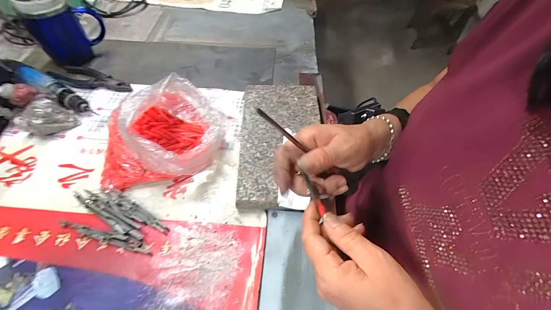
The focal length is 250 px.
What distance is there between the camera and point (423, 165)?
0.802 feet

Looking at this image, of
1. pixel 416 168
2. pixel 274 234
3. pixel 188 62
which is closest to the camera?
pixel 416 168

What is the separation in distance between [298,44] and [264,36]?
87 mm

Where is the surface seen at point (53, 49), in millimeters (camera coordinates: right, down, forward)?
(-460, -218, 524)

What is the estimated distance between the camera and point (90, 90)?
492 mm

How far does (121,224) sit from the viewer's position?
13.07 inches

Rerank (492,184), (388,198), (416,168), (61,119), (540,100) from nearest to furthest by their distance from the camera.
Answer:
(540,100), (492,184), (416,168), (388,198), (61,119)

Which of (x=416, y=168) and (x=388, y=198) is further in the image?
(x=388, y=198)

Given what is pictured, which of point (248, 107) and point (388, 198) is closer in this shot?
point (388, 198)

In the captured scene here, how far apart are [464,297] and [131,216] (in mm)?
370

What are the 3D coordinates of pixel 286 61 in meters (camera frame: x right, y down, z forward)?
(0.025, -0.212, 0.573)

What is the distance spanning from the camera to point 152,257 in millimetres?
318

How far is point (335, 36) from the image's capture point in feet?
5.775

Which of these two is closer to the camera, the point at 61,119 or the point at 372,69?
the point at 61,119

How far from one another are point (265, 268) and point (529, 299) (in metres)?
0.232

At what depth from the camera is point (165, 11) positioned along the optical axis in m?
0.679

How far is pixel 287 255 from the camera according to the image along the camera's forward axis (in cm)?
31.6

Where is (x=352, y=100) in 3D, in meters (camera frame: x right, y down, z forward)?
(0.609, -0.429, 1.996)

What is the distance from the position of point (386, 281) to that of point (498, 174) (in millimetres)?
117

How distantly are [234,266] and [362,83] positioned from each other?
74.94 inches

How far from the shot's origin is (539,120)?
6.79 inches

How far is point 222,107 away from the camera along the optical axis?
1.554 ft
